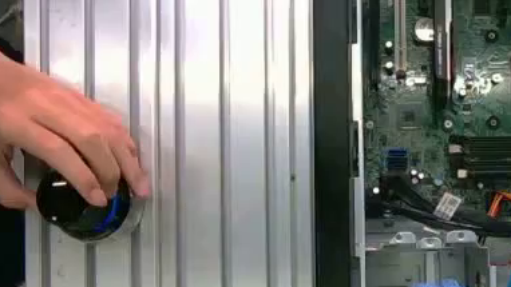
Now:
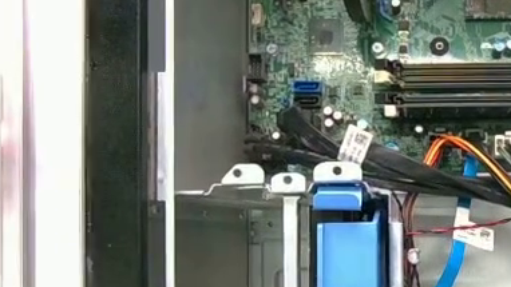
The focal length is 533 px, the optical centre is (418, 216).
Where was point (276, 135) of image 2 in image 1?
[376, 190]
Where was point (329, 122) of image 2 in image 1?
[415, 180]
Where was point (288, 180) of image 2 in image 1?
[430, 241]
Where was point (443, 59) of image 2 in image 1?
[497, 133]
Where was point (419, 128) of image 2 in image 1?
[480, 185]
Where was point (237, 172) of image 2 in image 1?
[398, 237]
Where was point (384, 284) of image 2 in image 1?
out of view
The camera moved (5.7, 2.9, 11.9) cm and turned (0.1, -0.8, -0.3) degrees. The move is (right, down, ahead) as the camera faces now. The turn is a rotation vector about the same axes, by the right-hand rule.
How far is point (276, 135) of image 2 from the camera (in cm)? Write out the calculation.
Same point in image 1: (376, 190)
Lens distortion: small
With the camera's turn undone = (376, 190) rotated by (-0.1, 0.8, 0.3) degrees = (384, 191)
Shift in x = 384 - 276 = 108 px
Pixels from centre = 384 - 418 = -34 px
Depth = (focal length × move right - pixels from centre × move ahead) / shift = (533 × 5.7 - (-34) × 11.9) / 108 = (3038.1 - (-404.6)) / 108 = 3442.7 / 108 = 31.9 cm
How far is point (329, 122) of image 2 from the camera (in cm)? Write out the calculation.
Same point in image 1: (415, 180)
Lens distortion: small
With the camera's turn undone = (415, 180) rotated by (-0.1, 0.8, 0.3) degrees = (423, 181)
Shift in x = 423 - 329 = 94 px
Pixels from centre = 423 - 418 = 5 px
Depth = (focal length × move right - pixels from centre × move ahead) / shift = (533 × 5.7 - 5 × 11.9) / 94 = (3038.1 - 59.5) / 94 = 2978.6 / 94 = 31.7 cm
